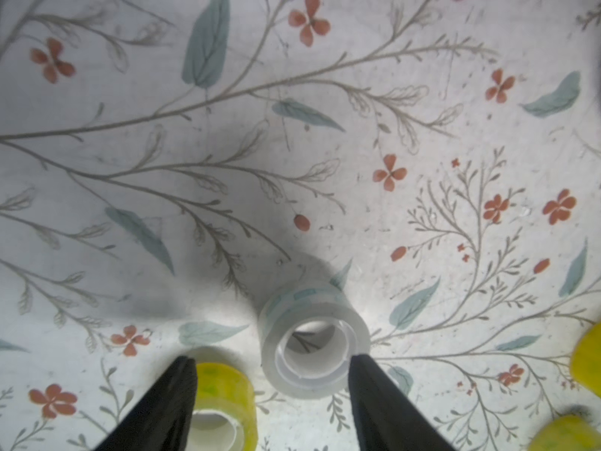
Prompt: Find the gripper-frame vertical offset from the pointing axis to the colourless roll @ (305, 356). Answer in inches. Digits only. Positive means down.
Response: +0.8

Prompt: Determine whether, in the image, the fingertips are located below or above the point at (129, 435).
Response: above

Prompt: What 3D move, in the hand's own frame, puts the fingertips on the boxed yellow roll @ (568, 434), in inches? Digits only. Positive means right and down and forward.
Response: (+7.5, +3.8, +1.0)

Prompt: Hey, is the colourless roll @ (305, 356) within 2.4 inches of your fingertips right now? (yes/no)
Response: yes

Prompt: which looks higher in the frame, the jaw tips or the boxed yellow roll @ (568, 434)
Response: the jaw tips

